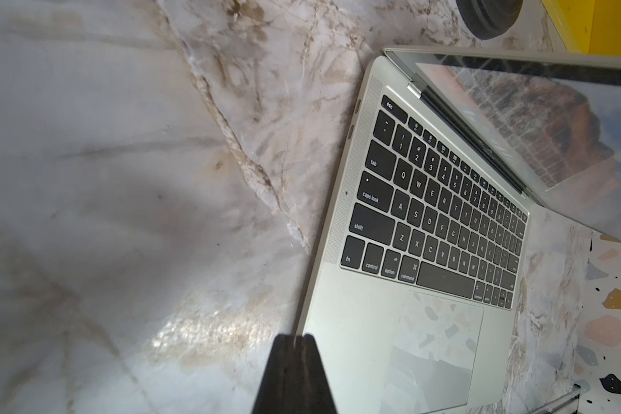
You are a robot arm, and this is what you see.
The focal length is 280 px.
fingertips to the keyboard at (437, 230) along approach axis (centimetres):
12
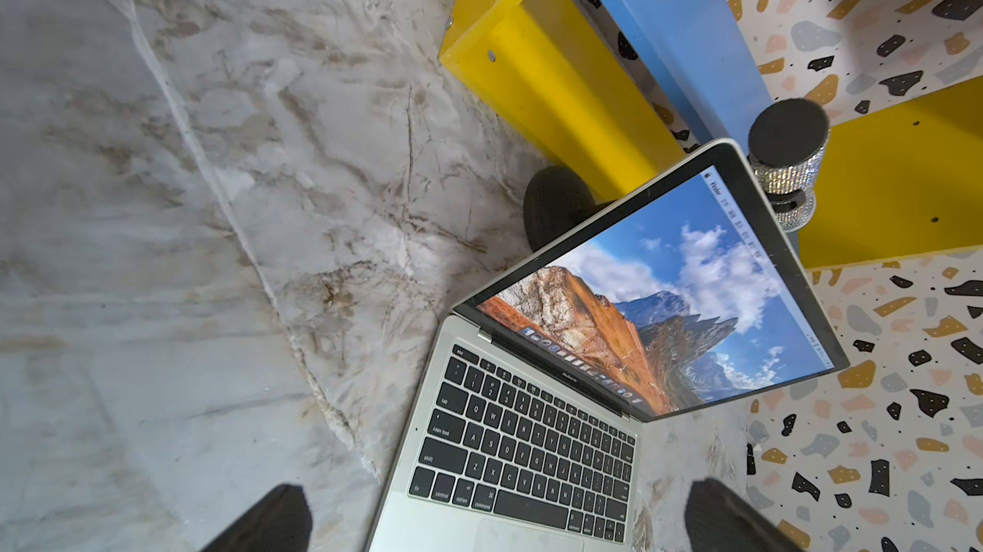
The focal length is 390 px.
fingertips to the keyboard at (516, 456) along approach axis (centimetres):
17
